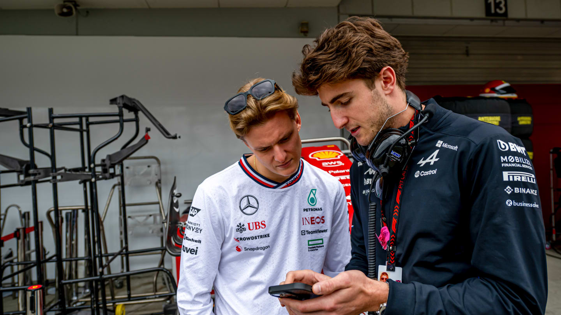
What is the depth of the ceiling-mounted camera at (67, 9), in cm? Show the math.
Opposite edges: (54, 8), (77, 8)
Physical size ≈ 31.9 cm
Apparent size = 77 - 54 = 23 px
Focal length ≈ 330 px
Depth = focal length × physical size / apparent size = 330 × 31.9 / 23 = 457.7 cm
